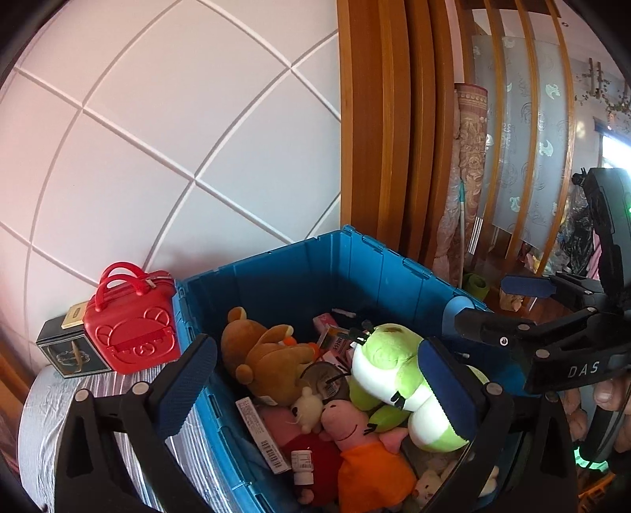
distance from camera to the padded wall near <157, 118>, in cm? 42.6 centimeters
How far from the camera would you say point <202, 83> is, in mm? 436 millimeters
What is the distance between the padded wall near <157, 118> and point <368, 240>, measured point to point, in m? 0.606 meters
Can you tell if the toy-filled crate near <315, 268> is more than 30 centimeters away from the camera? yep
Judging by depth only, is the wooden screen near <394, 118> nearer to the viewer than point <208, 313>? nope
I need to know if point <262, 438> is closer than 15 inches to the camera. yep
